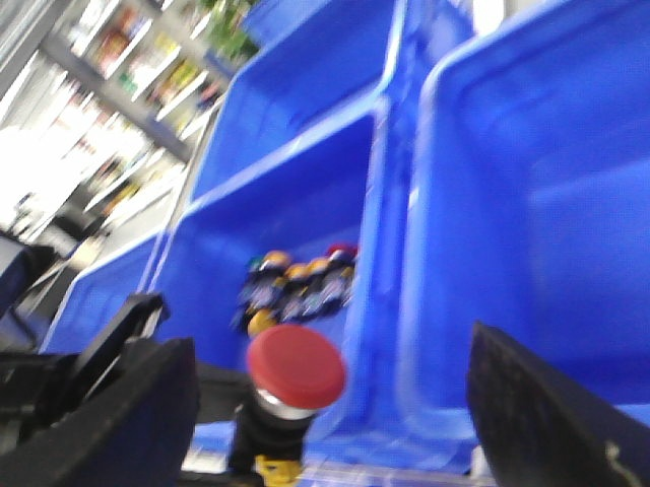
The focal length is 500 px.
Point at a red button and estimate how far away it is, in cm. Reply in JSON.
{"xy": [295, 362], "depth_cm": 18.4}
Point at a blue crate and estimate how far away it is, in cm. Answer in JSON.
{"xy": [529, 232], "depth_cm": 48.0}
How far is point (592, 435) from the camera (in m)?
0.071
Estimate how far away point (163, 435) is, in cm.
9.5
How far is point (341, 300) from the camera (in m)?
0.630
